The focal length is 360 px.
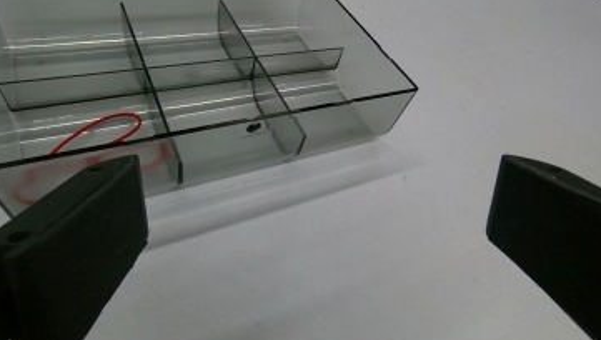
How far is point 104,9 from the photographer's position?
7.96 inches

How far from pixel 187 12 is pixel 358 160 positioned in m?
0.142

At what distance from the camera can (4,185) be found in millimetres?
111

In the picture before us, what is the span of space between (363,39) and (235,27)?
0.075 metres

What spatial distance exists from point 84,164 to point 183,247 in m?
0.053

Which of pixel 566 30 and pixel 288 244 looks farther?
pixel 566 30

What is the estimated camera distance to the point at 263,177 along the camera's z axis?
0.598ft

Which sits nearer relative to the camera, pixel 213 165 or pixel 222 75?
pixel 213 165

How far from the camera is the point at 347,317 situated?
0.150 metres

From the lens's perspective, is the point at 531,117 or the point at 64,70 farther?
the point at 531,117

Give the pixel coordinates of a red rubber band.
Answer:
(97, 135)

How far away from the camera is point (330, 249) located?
0.167m

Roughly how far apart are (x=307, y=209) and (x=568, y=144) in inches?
8.47

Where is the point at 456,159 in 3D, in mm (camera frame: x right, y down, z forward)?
(97, -7, 225)

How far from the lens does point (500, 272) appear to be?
0.598 ft

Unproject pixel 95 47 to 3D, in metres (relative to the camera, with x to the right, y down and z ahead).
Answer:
(-0.120, -0.072, 0.207)

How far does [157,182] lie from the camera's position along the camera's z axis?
0.149 metres

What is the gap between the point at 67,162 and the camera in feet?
0.377
